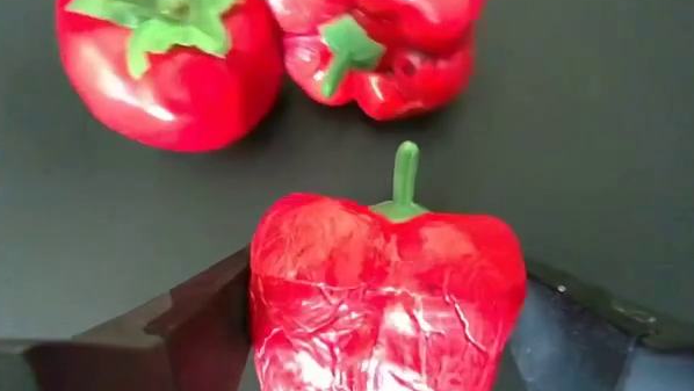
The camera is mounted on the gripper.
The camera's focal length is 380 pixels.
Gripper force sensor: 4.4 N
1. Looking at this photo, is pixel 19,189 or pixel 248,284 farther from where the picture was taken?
Pixel 19,189
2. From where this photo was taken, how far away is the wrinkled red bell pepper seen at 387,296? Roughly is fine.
75mm
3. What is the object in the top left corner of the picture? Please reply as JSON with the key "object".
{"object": "red toy tomato with green leaves on top"}
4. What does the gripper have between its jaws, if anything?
a shiny red toy bell pepper
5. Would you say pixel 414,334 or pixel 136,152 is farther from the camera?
Pixel 136,152
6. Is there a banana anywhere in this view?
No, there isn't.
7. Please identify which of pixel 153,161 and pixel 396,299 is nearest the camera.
Pixel 396,299
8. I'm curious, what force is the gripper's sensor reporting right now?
4.4 N
